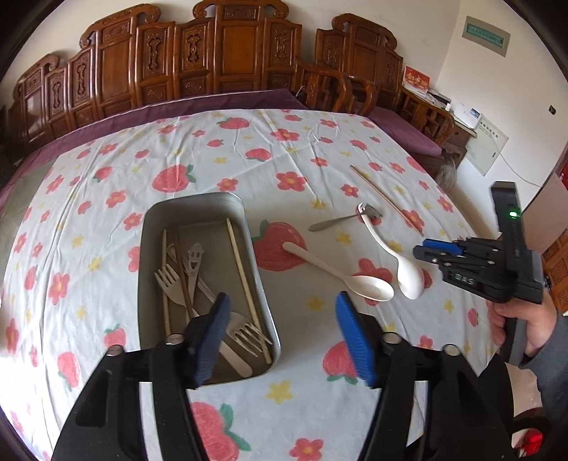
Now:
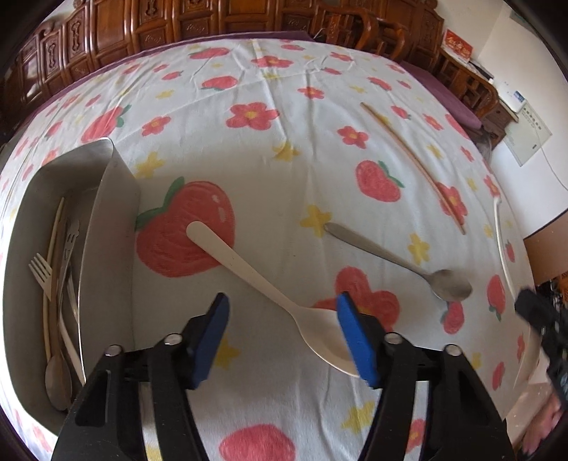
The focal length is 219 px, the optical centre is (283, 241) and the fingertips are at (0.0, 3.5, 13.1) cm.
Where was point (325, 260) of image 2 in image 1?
[352, 255]
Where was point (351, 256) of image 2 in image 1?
[363, 253]
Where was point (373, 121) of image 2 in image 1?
[359, 178]
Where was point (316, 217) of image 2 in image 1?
[342, 236]
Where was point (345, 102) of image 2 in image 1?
[341, 166]
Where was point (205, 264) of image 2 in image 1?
[296, 262]
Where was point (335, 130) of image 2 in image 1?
[339, 188]
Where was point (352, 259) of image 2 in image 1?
[364, 254]
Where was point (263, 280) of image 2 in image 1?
[328, 266]
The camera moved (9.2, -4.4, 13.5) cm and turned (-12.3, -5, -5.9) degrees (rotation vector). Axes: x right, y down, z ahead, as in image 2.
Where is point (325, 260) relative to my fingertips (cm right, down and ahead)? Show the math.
Same point in image 1: (352, 255)
Lens distortion: small
Corrected for the turn = (352, 255) rotated by (12.3, 5, 5.9) degrees = (375, 216)
Shift in x = 375 - 325 = 50 px
Pixels from centre = 375 - 283 = 92 px
Depth = (focal length * move right - pixels from centre * move ahead) / shift = (219 * 9.2 - 92 * 13.5) / 50 = (2014.8 - 1242) / 50 = 772.8 / 50 = 15.5 cm
Right of the camera = (x - centre x) * depth / focal length = (325 - 283) * 15.5 / 219 = 3.0 cm
Down from the camera = (y - centre y) * depth / focal length = (260 - 241) * 15.5 / 219 = 1.3 cm
From the fingertips = (right, down, depth) - fingertips = (3.0, 1.3, 15.5) - (0.0, 3.5, 13.1) = (3.0, -2.2, 2.4) cm
Between the fingers? no
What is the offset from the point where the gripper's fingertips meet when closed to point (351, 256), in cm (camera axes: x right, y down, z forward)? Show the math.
Same point in image 1: (363, 253)
Lens distortion: small
Corrected for the turn = (363, 253) rotated by (12.3, 5, 5.9) degrees = (387, 215)
Shift in y = 215 - 256 = -41 px
Pixels from centre = 215 - 241 = -26 px
Depth = (focal length * move down - pixels from centre * move ahead) / shift = (219 * (-4.4) - (-26) * 13.5) / (-41) = (-963.6 - (-351)) / (-41) = -612.6 / (-41) = 14.9 cm
Right of the camera ≈ 4.8 cm
Down from the camera ≈ 1.1 cm
From the fingertips = (right, down, depth) - fingertips = (4.8, 1.1, 14.9) - (0.0, 3.5, 13.1) = (4.8, -2.4, 1.8) cm
Between the fingers? no
